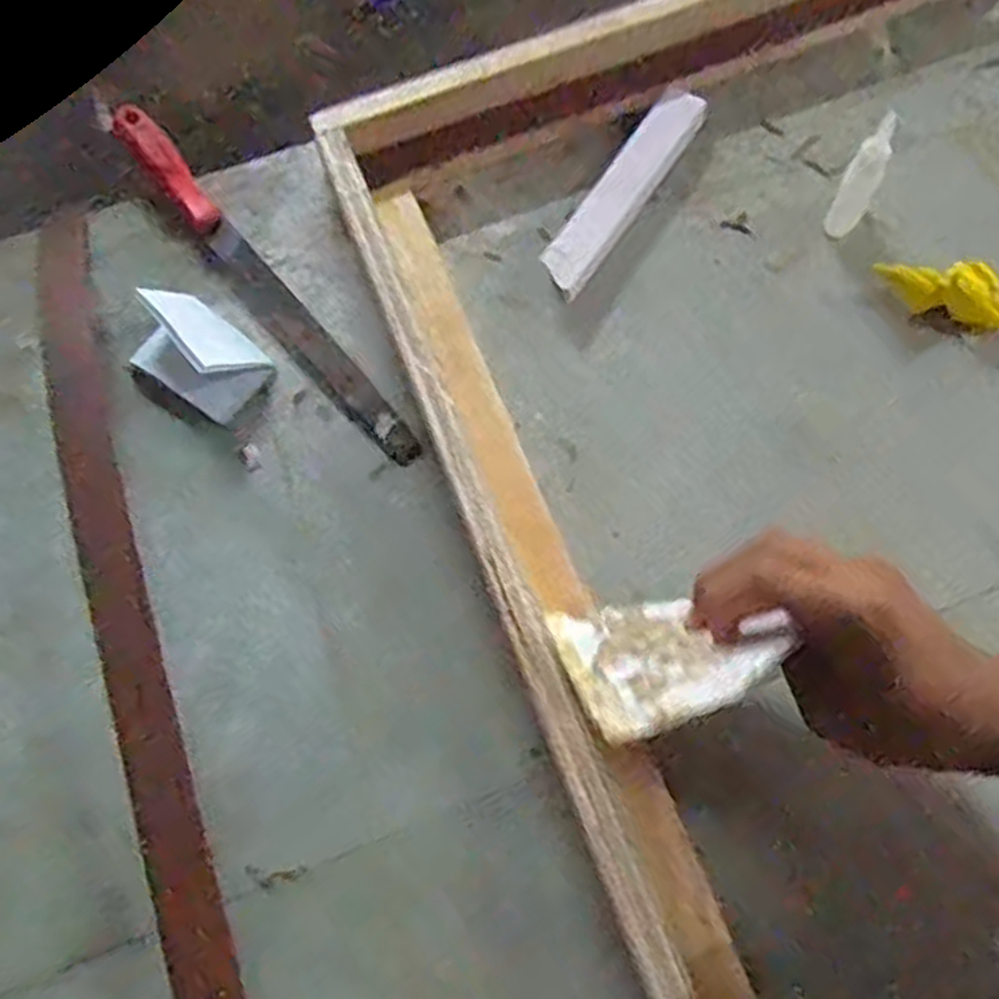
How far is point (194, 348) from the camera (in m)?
0.522
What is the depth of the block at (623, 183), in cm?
58.4
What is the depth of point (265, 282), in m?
0.544
